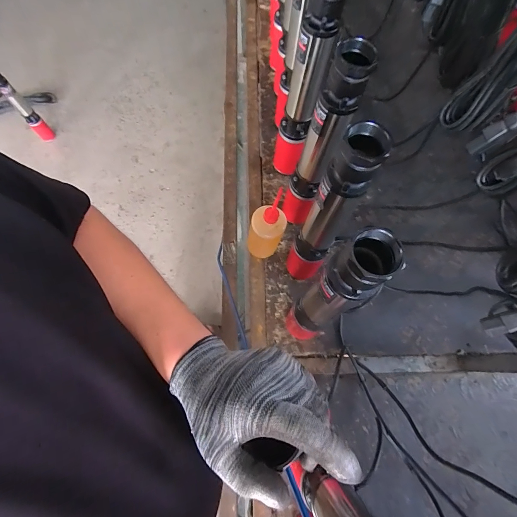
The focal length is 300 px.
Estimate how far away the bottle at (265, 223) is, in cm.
66.3
